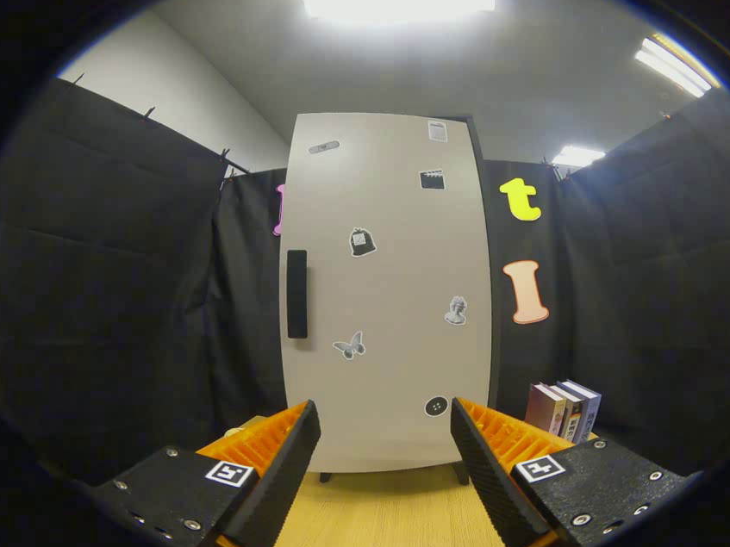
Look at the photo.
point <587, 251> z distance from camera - 95.8 cm.
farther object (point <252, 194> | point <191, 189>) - Point <252, 194>.
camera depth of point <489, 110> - 201.0 cm.
